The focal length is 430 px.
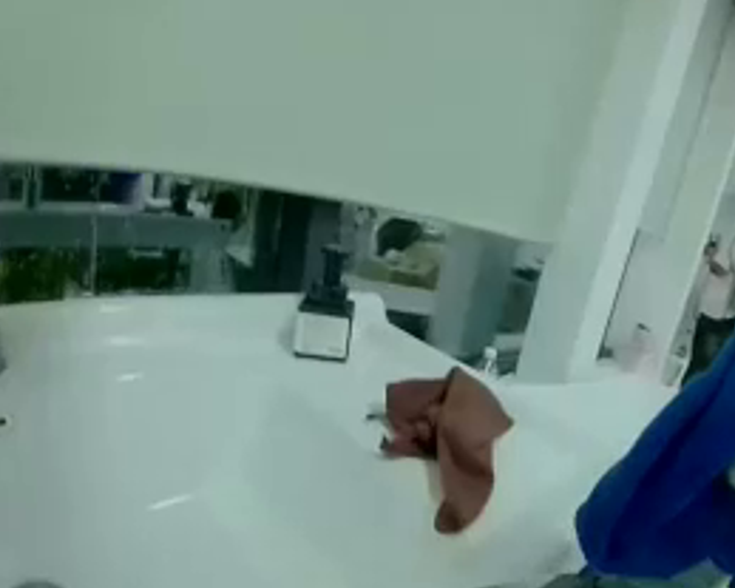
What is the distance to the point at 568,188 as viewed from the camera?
1135 mm

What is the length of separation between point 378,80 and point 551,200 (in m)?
0.59

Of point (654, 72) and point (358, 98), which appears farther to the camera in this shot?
point (654, 72)

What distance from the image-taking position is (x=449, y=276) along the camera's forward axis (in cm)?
150.1

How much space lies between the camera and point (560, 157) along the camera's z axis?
3.539ft

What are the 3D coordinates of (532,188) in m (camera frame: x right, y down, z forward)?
(0.404, -0.287, 1.071)

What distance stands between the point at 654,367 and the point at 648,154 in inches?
42.47

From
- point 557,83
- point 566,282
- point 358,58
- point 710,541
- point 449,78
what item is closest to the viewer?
point 710,541

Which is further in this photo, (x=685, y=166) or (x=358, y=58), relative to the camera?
(x=685, y=166)

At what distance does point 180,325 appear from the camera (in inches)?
21.75

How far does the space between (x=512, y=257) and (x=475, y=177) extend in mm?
564

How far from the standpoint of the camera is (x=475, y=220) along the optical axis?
3.347ft

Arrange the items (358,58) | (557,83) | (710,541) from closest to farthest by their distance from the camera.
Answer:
(710,541) → (358,58) → (557,83)

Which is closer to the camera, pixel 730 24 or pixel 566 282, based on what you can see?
pixel 566 282

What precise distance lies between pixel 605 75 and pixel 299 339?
1107mm

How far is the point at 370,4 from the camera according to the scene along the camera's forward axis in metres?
0.74

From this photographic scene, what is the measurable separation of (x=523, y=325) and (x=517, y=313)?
0.184 ft

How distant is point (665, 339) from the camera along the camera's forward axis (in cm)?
163.4

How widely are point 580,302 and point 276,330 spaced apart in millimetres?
880

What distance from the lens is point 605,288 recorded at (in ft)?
3.72

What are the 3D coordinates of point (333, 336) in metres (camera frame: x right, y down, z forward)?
(-0.043, 0.052, 0.562)

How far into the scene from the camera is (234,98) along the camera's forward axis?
0.70 metres

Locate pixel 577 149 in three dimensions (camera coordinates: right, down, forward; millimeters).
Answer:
(546, -431, 1100)
